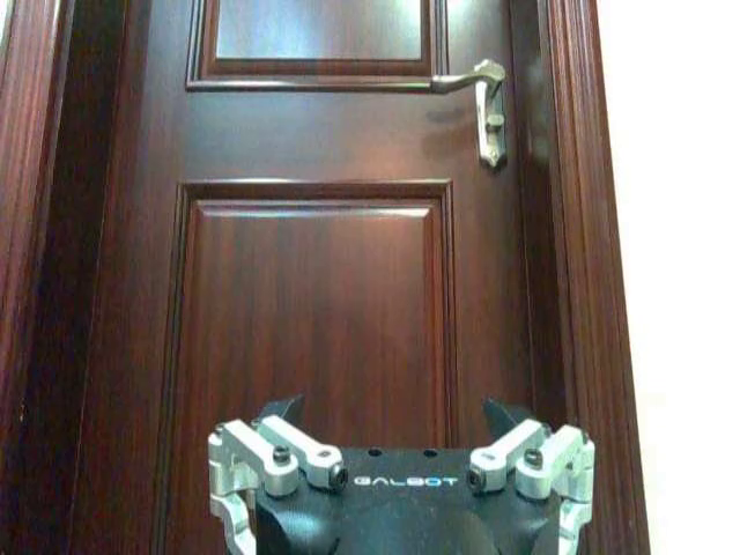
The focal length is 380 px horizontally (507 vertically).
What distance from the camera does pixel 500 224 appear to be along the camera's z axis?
57.9 centimetres

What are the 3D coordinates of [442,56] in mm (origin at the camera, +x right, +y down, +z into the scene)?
(112, -280, 622)

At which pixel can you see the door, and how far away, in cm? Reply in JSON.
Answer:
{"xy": [312, 288], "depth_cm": 56.4}

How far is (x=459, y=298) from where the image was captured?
56.2 cm

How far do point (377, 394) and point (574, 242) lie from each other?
0.994ft

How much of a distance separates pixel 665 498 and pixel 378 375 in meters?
0.356

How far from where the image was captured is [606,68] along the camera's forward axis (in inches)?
19.53

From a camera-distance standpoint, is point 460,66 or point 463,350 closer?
point 463,350

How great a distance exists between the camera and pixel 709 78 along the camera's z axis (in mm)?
480

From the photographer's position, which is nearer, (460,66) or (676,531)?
(676,531)

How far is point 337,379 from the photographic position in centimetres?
54.6

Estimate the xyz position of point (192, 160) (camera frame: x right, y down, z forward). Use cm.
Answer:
(-28.8, -14.3, 58.9)

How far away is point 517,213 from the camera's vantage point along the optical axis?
58.2 cm

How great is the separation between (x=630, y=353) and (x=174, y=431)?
23.70 inches

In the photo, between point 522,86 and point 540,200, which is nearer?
point 540,200

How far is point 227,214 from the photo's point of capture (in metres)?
0.579

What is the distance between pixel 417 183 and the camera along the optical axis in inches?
23.15

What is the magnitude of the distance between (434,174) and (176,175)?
404 mm
